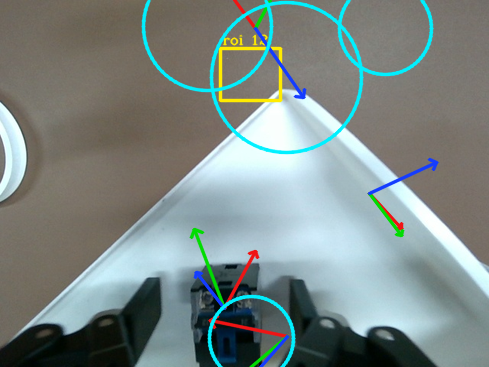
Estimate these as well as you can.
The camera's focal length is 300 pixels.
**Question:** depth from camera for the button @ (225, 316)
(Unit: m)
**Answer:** Around 0.127 m.

